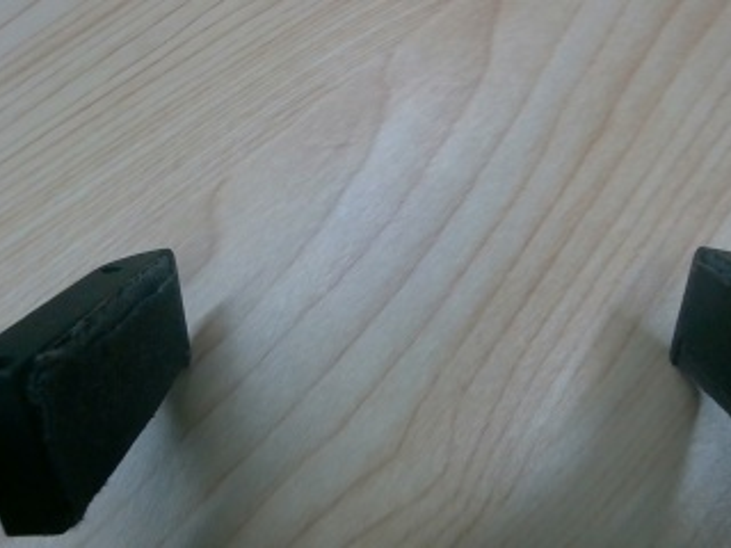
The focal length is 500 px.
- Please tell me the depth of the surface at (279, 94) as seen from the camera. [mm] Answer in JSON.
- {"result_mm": 123}
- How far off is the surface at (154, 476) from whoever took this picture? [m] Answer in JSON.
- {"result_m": 0.090}
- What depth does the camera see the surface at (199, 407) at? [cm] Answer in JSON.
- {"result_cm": 9.5}
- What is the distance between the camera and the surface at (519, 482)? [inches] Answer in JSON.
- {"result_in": 3.5}
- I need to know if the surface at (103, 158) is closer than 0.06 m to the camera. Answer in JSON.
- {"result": false}
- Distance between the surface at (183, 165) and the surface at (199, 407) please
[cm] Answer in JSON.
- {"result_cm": 5.5}
